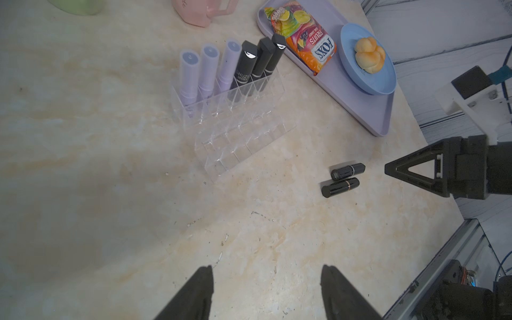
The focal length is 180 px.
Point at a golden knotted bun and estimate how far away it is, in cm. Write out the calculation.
Position in the image: (368, 59)
Endpoints: (356, 60), (380, 59)
Size in the image = √((380 - 356)² + (60 - 59)²) = 24 px
Real size ≈ 5.6 cm
Depth = focal length × real size / size in the image = 180 × 5.6 / 24 = 42.0 cm
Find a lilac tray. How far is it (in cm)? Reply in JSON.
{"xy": [368, 108], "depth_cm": 43.2}
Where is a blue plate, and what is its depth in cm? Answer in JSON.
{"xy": [384, 79], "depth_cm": 47.3}
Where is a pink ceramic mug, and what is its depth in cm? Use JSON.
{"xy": [196, 11], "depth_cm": 26.1}
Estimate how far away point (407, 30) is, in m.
0.559
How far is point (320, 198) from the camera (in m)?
0.302
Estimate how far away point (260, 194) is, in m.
0.257
